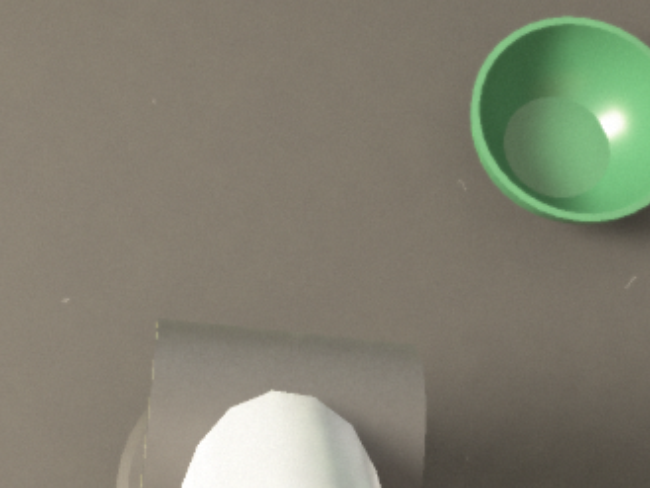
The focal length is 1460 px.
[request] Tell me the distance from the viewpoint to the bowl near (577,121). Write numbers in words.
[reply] twenty-four inches
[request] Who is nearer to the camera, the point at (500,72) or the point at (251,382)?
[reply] the point at (251,382)
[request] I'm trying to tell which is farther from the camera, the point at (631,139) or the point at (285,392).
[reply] the point at (631,139)
